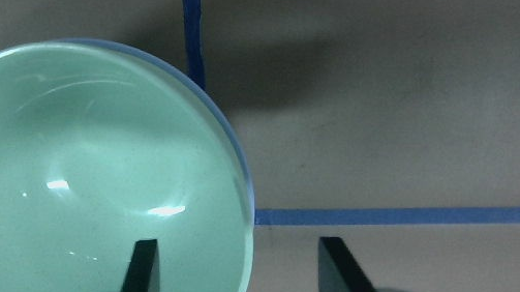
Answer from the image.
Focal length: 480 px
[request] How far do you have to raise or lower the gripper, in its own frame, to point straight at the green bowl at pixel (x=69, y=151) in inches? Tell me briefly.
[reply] The green bowl is 0.4 in up.
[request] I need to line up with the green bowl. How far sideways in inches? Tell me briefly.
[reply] Should be 3.5 in to the left.
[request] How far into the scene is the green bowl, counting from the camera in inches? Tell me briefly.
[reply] Maybe 10.8 in.
